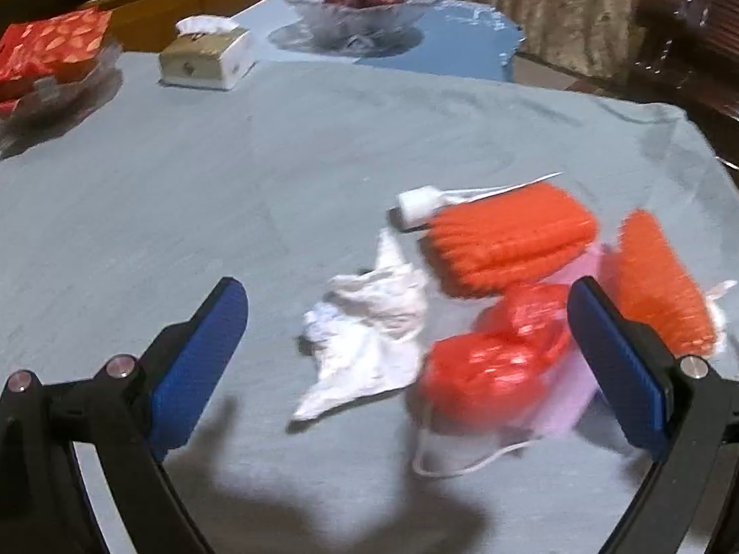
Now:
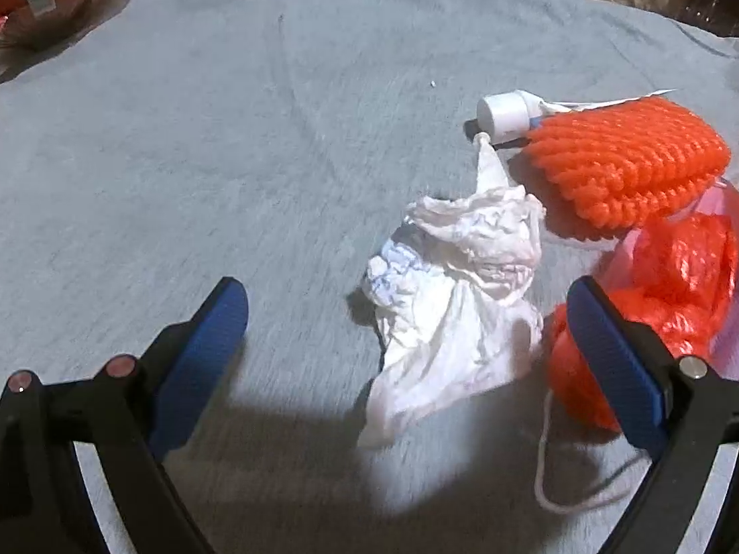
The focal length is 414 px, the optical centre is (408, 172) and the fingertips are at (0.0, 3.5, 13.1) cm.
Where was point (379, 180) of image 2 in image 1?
[319, 258]
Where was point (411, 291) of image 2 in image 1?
[334, 333]
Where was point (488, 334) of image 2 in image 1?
[383, 360]
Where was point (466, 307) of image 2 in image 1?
[370, 344]
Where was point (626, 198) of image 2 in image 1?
[496, 268]
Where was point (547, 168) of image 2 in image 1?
[440, 248]
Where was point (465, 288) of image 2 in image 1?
[371, 332]
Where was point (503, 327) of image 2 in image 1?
[393, 356]
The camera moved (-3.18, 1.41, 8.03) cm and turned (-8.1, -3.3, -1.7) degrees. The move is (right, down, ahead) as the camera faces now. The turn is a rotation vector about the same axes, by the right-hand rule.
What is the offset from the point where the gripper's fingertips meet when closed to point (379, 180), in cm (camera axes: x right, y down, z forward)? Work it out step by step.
Same point in image 1: (319, 258)
Lens distortion: too large to triangulate
Depth ~ 20.8 cm
Right of the camera = (x - centre x) * depth / focal length = (379 - 408) * 20.8 / 414 = -1.5 cm
Down from the camera = (y - centre y) * depth / focal length = (180 - 172) * 20.8 / 414 = 0.4 cm
From the fingertips = (right, down, depth) - fingertips = (-1.5, 0.4, 20.8) - (0.0, 3.5, 13.1) = (-1.5, -3.1, 7.7) cm
Between the fingers? no
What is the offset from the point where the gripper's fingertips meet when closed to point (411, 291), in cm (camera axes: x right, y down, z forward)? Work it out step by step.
Same point in image 1: (334, 333)
Lens distortion: too large to triangulate
Depth ~ 13.9 cm
Right of the camera = (x - centre x) * depth / focal length = (411 - 408) * 13.9 / 414 = 0.1 cm
Down from the camera = (y - centre y) * depth / focal length = (291 - 172) * 13.9 / 414 = 4.0 cm
From the fingertips = (right, down, depth) - fingertips = (0.1, 4.0, 13.9) - (0.0, 3.5, 13.1) = (0.1, 0.5, 0.8) cm
Between the fingers? maybe
